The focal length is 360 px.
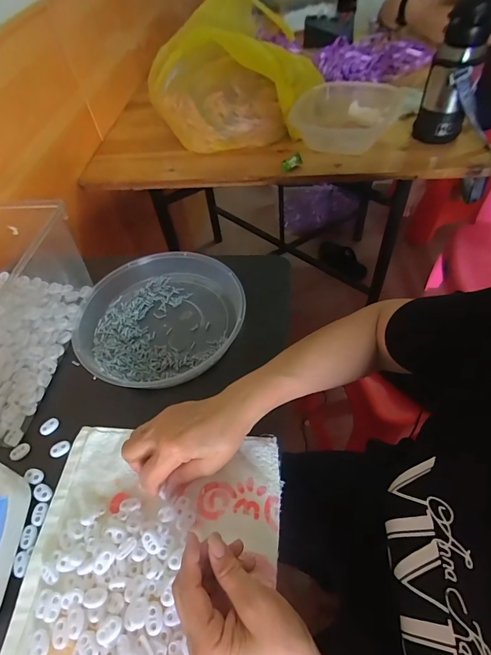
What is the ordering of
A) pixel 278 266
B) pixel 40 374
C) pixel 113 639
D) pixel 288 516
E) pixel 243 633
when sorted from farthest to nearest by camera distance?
pixel 278 266 > pixel 288 516 > pixel 40 374 > pixel 113 639 > pixel 243 633

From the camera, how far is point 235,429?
1.121 feet

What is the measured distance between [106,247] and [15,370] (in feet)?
3.05

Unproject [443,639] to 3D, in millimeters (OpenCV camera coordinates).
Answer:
(139, 221, 245)

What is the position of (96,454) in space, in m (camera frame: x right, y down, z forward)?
(-0.172, 0.148, 0.407)

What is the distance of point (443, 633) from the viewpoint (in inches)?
9.69

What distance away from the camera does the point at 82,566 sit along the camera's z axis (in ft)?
1.08

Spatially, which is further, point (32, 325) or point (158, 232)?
point (158, 232)

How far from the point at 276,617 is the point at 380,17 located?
1657 millimetres

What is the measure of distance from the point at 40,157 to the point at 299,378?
0.87 metres

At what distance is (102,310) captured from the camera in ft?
1.81

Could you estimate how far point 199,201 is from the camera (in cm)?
162.5

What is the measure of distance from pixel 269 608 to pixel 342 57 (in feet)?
4.19

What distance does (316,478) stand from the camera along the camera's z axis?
639 millimetres

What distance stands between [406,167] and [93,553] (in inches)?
32.83

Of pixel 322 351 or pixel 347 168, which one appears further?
pixel 347 168

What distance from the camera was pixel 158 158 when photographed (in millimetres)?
903

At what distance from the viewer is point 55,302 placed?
559 millimetres

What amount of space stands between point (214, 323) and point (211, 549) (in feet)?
0.98

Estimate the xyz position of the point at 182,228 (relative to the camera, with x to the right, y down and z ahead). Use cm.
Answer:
(-30.3, -46.6, 177.4)

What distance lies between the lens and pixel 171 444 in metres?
0.32

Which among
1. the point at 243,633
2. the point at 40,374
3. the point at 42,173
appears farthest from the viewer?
the point at 42,173

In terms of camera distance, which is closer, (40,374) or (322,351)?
(322,351)
